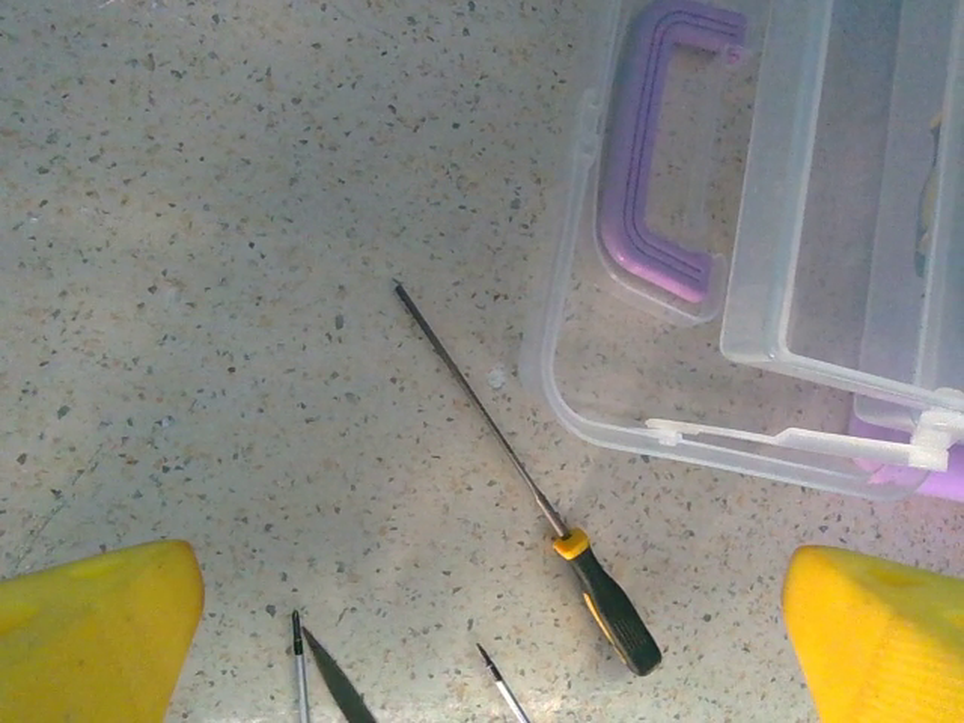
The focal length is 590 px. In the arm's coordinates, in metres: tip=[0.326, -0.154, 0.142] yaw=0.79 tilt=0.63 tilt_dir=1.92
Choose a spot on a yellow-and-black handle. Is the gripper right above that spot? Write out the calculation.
Yellow-and-black handle: pixel (610, 606)
Spot straight below the gripper: (388, 483)
Error right in the picture ≈ 0.082 m
Error up in the picture ≈ -0.047 m
Picture right, in the arm's axes = (cos(yaw), sin(yaw)) = (cos(0.79), sin(0.79)) = (0.704, 0.710)
Picture up, in the arm's axes = (-sin(yaw), cos(yaw)) = (-0.710, 0.704)
Move = error right × picture right + error up × picture up = 0.082 × (0.704, 0.710) + (-0.047) × (-0.710, 0.704) = (0.091, 0.025) m
Target = tip + move = (0.326, -0.154) + (0.091, 0.025) = (0.417, -0.129) m
Distance to move = √(0.091² + 0.025²) = 0.094 m
Lined up (within 0.02 m)? 0.094 ≥ 0.02, so no
